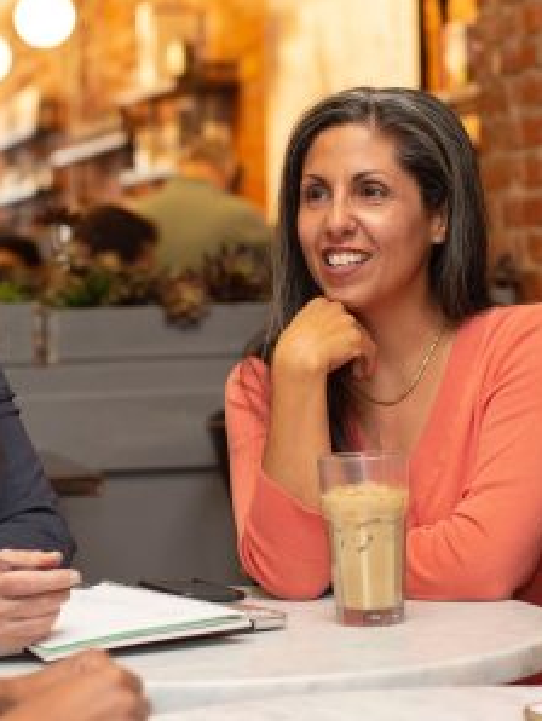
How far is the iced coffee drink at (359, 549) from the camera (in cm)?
187.1
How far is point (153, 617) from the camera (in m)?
1.751
